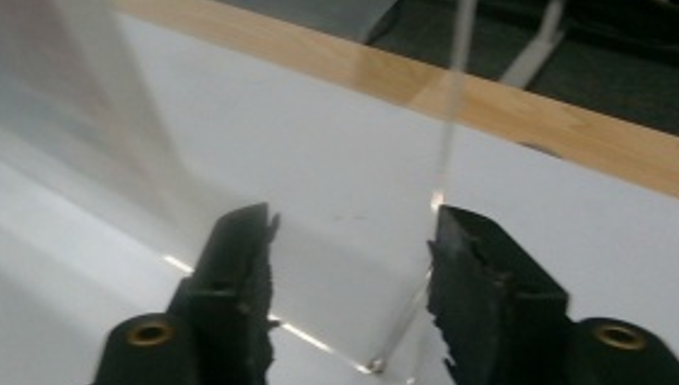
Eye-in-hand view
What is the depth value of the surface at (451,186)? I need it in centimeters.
About 32.2 centimeters.
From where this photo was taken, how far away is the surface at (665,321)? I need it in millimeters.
The camera is 259 millimeters from the surface at (665,321).
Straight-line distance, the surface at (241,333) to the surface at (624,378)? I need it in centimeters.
4.8 centimeters or so.
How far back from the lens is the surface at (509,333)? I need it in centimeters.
7.5 centimeters.
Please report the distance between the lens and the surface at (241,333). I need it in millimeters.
Depth: 73 millimeters.
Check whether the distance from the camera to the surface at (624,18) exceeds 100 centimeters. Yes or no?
yes
